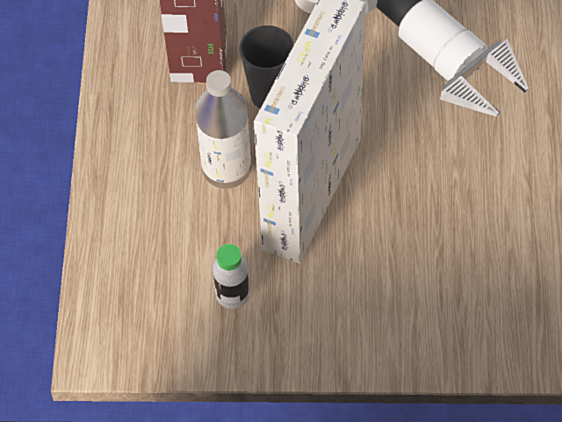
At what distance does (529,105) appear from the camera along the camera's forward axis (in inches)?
86.46

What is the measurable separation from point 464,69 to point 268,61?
1.084 ft

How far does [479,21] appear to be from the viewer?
2269mm

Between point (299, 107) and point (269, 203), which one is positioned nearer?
point (299, 107)

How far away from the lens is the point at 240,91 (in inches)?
87.30

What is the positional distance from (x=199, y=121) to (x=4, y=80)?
1297 millimetres

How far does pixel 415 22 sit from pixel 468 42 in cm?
7.0

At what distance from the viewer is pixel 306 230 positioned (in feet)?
6.704

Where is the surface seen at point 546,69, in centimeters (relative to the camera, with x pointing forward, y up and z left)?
(222.5, 19.3, -36.4)

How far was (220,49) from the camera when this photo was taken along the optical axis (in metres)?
2.159

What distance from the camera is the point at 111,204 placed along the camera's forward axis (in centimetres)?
213.1

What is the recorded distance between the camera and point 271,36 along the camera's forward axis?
7.054 ft

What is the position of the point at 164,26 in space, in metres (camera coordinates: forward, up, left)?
(2.120, 0.240, 0.152)

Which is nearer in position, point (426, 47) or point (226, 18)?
point (426, 47)

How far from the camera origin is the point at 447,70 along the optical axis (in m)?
1.963

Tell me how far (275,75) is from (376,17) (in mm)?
233

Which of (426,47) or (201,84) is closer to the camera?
(426,47)
